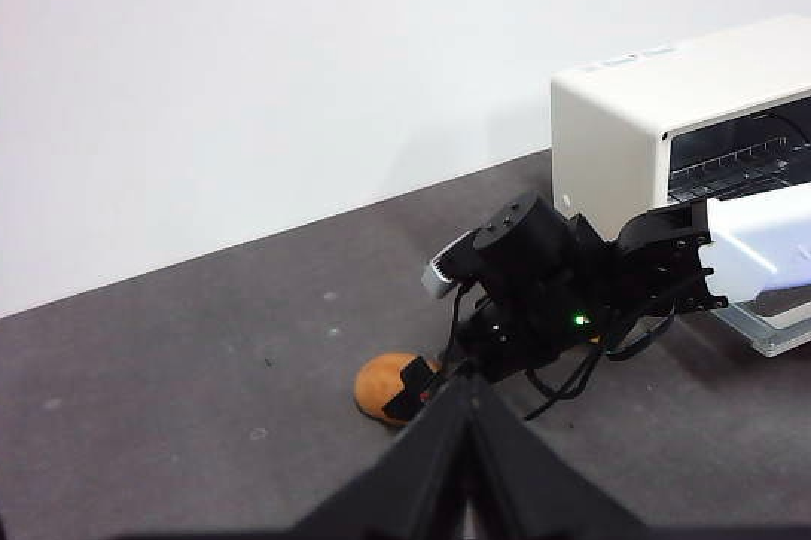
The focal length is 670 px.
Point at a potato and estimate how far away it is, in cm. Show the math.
Position in the image: (383, 384)
Opposite edges: (377, 418), (387, 353)
Size in the image = √((387 - 377)² + (418 - 353)²) = 66 px
Physical size ≈ 5.8 cm
Depth = focal length × physical size / size in the image = 670 × 5.8 / 66 = 58.9 cm
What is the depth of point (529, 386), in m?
0.64
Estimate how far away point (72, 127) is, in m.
0.77
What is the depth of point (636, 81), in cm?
71.8
